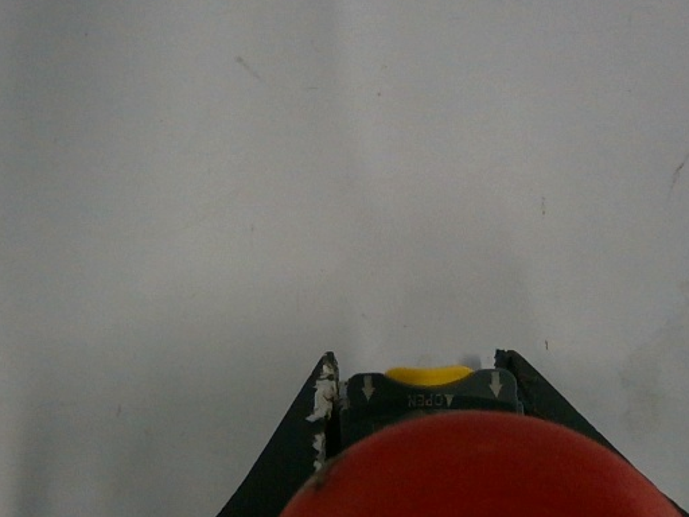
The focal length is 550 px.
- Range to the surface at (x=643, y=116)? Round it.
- Somewhere near 12 centimetres.
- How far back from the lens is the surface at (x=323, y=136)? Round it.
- Depth: 12 centimetres.
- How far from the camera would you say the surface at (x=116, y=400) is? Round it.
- Its depth is about 11 centimetres.
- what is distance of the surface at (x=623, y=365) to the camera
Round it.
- The surface at (x=623, y=365) sits about 11 centimetres away.
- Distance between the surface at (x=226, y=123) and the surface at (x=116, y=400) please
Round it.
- Best guess: 6 centimetres.
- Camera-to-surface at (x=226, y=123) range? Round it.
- About 12 centimetres from the camera.
